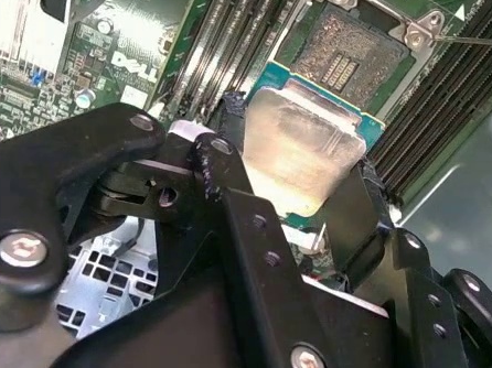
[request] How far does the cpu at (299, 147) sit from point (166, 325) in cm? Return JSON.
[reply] {"answer_cm": 9.0}
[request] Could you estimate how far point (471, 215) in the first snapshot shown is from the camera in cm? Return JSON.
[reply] {"answer_cm": 23.2}
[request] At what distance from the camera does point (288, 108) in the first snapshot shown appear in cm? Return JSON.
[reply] {"answer_cm": 13.7}
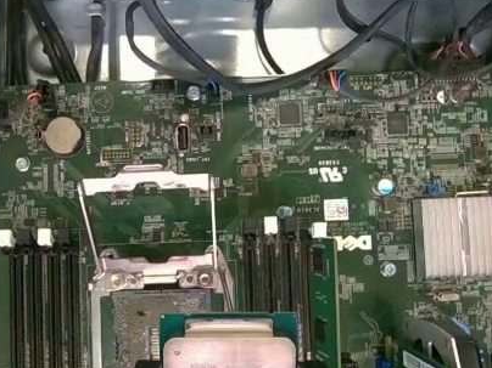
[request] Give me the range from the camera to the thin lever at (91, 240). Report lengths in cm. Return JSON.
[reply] {"answer_cm": 24.8}
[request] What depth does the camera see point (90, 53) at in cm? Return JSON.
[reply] {"answer_cm": 27.3}
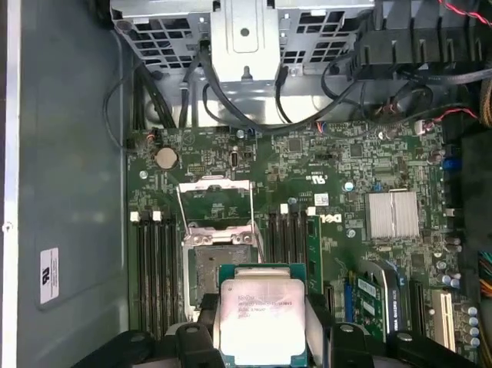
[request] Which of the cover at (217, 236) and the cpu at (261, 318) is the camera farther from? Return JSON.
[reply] {"answer": "cover"}
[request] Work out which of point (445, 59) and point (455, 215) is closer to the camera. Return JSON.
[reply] {"answer": "point (445, 59)"}
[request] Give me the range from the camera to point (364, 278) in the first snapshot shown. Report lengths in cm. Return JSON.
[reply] {"answer_cm": 11.6}
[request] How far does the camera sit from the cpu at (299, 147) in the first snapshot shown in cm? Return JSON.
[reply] {"answer_cm": 14.4}
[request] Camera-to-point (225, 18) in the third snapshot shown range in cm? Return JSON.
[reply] {"answer_cm": 21.6}
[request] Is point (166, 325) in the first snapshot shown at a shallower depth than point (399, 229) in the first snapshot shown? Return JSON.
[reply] {"answer": true}
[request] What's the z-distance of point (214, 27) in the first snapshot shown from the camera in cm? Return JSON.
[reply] {"answer_cm": 22.3}
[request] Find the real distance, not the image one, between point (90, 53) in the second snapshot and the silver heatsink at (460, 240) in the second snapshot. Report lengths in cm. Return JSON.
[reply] {"answer_cm": 22.5}
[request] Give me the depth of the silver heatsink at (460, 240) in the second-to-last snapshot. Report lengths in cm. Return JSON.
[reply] {"answer_cm": 25.7}
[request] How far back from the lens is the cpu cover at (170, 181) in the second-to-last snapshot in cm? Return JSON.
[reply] {"answer_cm": 25.4}
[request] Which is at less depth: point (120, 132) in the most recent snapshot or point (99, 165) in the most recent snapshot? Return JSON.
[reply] {"answer": "point (99, 165) in the most recent snapshot"}
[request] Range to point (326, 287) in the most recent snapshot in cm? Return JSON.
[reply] {"answer_cm": 27.6}
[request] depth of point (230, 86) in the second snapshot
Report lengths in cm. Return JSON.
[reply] {"answer_cm": 24.4}
